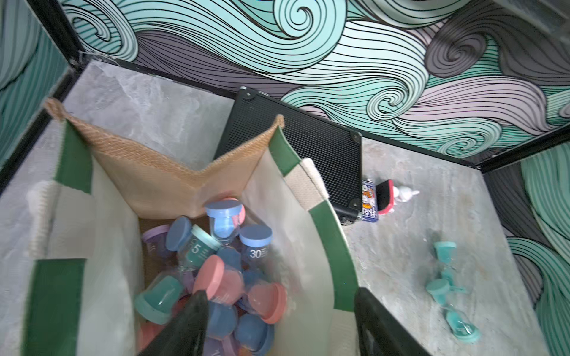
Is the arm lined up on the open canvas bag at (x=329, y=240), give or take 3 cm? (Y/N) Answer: N
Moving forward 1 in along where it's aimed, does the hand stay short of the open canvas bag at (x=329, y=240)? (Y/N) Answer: Y
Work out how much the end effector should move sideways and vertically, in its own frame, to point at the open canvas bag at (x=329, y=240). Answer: right: 4.4 cm; down: 3.7 cm
